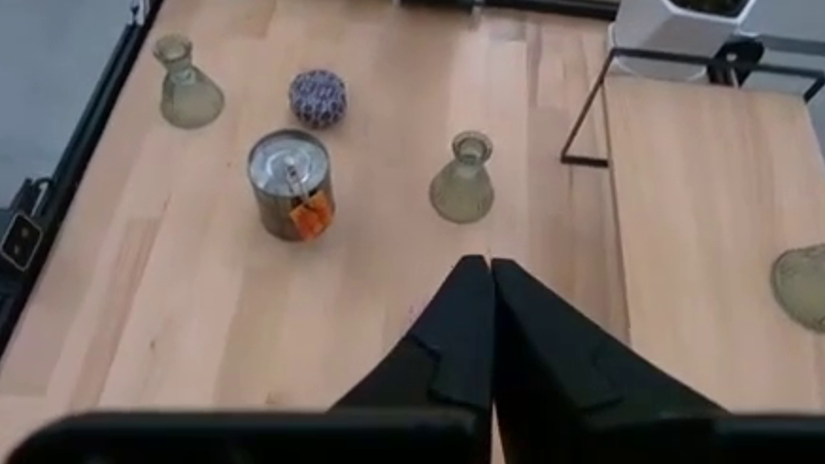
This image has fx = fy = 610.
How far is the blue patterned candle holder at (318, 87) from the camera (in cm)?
65.3
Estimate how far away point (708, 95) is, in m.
0.57
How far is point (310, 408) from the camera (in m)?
0.54
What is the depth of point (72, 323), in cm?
55.6
